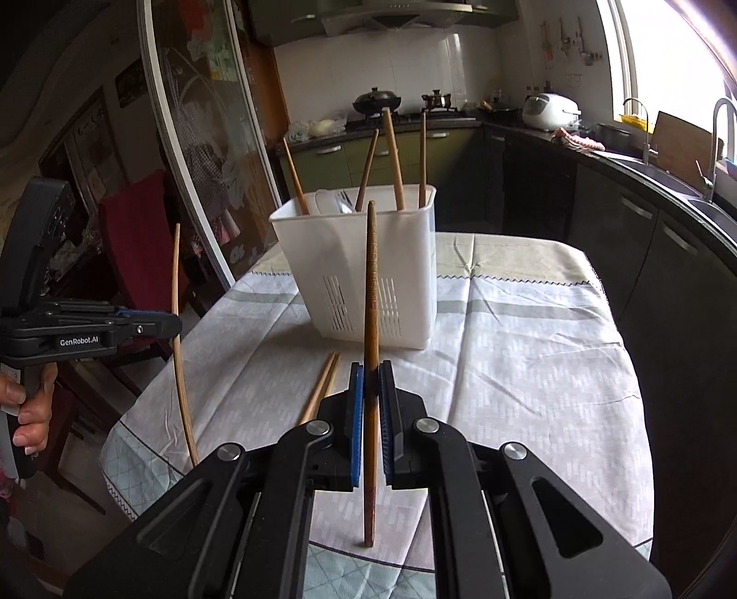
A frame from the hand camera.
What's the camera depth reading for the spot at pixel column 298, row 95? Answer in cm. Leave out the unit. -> 167.0
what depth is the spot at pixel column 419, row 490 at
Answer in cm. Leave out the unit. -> 18.8
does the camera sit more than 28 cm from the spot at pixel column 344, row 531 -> no
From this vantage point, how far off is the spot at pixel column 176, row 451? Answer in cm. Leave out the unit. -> 23.6
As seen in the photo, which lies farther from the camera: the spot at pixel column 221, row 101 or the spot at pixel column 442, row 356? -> spot at pixel column 221, row 101
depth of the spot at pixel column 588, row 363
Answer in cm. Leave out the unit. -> 23.1
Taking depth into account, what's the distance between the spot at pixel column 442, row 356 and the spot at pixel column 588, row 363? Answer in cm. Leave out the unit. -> 16.8
